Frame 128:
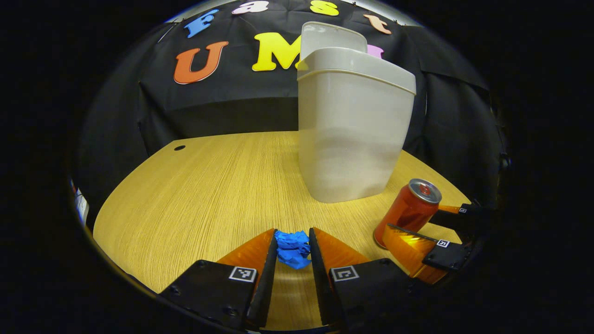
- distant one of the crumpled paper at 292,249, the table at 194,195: table
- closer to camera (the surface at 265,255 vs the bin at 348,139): surface at 265,255
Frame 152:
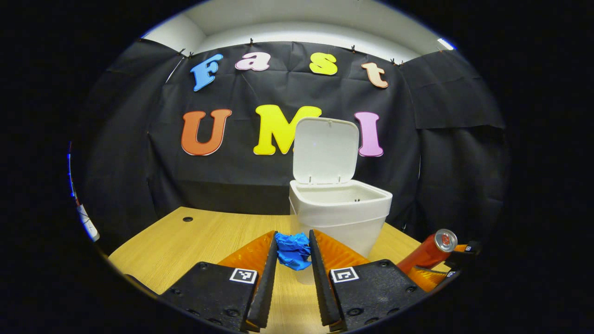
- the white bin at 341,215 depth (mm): 223
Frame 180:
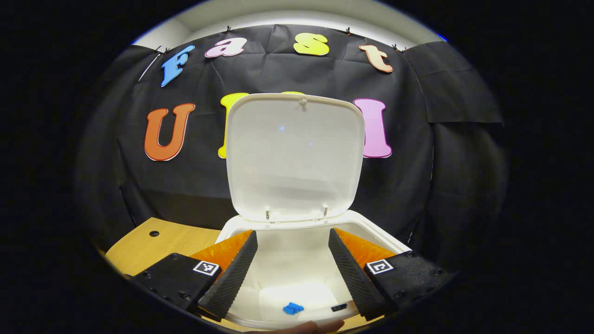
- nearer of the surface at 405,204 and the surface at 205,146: surface at 205,146
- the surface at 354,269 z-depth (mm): 68
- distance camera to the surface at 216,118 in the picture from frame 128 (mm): 575
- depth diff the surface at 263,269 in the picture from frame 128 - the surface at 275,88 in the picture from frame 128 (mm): -511
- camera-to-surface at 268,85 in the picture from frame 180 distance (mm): 477
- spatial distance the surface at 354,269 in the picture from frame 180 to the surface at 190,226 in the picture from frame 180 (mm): 701
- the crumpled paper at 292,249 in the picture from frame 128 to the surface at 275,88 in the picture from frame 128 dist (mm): 699
